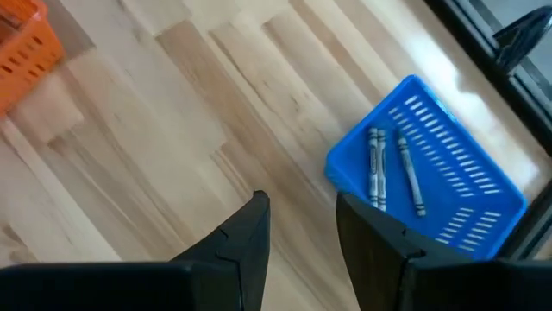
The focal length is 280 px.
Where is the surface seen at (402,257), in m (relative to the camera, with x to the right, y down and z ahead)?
(0.026, 0.022, 0.060)

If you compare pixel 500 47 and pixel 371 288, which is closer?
pixel 371 288

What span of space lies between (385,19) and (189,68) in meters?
0.219

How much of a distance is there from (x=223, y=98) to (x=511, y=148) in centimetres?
32.2

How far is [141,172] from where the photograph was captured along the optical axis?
23.5 centimetres

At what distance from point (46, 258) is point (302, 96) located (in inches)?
9.90

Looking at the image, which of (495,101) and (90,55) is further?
(495,101)

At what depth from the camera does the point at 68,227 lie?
0.218 m

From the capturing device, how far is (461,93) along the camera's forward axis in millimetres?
313

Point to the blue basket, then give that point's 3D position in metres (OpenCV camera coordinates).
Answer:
(448, 203), at (0.170, 0.048, 0.283)

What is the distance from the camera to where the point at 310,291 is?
0.811ft

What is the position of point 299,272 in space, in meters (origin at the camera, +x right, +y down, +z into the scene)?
(0.016, 0.104, 0.248)

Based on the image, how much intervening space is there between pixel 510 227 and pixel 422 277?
246 mm

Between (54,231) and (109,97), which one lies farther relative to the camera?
(109,97)

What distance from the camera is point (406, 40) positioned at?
310mm

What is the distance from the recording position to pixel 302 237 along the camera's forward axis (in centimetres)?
25.4

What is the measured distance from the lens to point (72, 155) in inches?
8.93

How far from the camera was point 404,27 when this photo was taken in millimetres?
312
